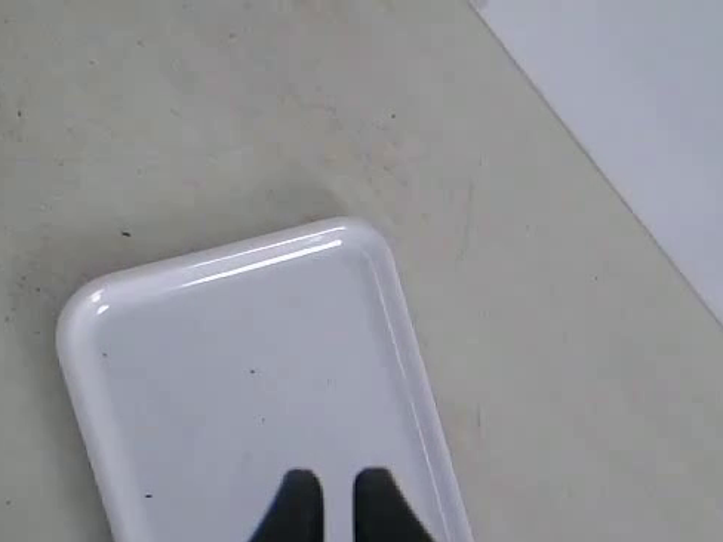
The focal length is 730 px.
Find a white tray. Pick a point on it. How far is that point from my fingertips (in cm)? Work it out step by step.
Where the fingertips would meet: at (341, 517), depth ≈ 12.0 cm
White tray: at (231, 366), depth ≈ 38.9 cm
Ahead = object depth - fingertip depth = 38.9 - 12.0 = 26.9 cm
Right of the fingertips ≈ -6.0 cm
Down from the fingertips ≈ -0.9 cm
Total distance = √(ahead² + right² + down²) = √(26.9² + (-6.0)² + (-0.9)²) = 27.6 cm
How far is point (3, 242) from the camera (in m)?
0.342
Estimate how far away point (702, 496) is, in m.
0.571
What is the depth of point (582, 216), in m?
0.535
